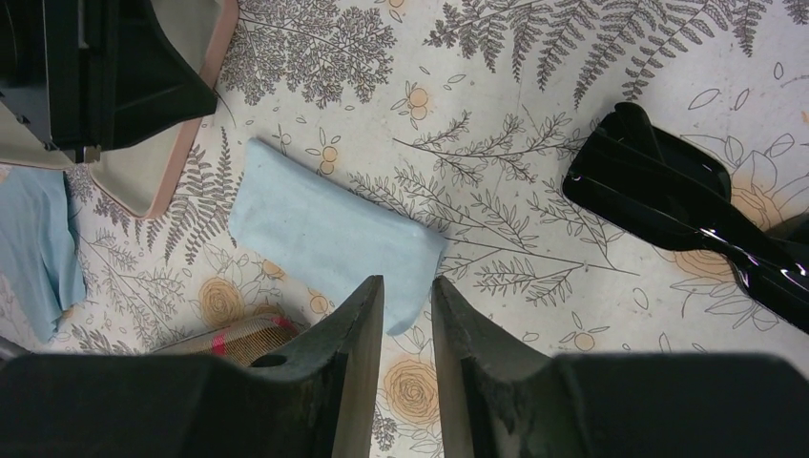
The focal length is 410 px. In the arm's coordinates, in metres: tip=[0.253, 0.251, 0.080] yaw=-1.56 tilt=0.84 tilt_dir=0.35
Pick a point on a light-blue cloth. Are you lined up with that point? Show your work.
Light-blue cloth: pixel (332, 238)
Where the gripper would land if lowered vertically: (459, 254)
Gap right in the image ≈ -0.076 m
Gap up in the image ≈ 0.007 m
Image right, in the arm's axes = (cos(yaw), sin(yaw)) = (cos(-1.56), sin(-1.56)) = (0.011, -1.000)
Image up, in the arm's axes = (-sin(yaw), cos(yaw)) = (1.000, 0.011)
Move = gap right × image right + gap up × image up = -0.076 × (0.011, -1.000) + 0.007 × (1.000, 0.011) = (0.006, 0.076) m
Goal = tip + move = (0.253, 0.251) + (0.006, 0.076) = (0.259, 0.327) m
Length of the move = √(0.006² + 0.076²) = 0.076 m
Lined up (within 0.02 m)? 0.076 ≥ 0.02, so no
